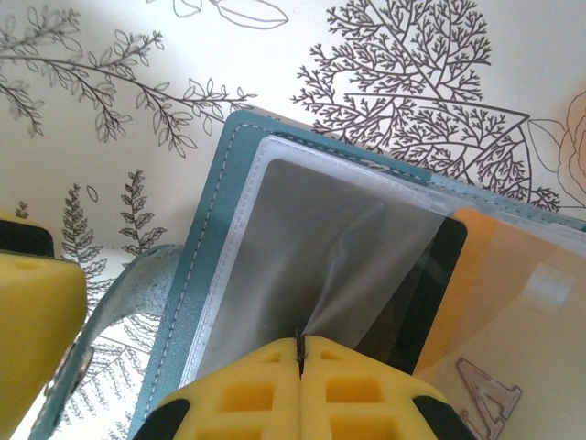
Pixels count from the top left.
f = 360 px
Query: Compute the depth of the open teal-blue bifold card holder at column 206, row 229 in camera coordinates. Answer in centimeters. Just the number.
Result: 10.3
Query: Compute the depth of the point at column 398, row 264 in camera coordinates. Answer in centimeters. Just the number.
Result: 9.5
Query: Compute the depth of the point at column 341, row 65 in camera coordinates. Answer in centimeters. Just the number.
Result: 10.0
Query: Compute the depth of the point at column 550, row 280 in camera coordinates. Answer in centimeters. Just the number.
Result: 9.1
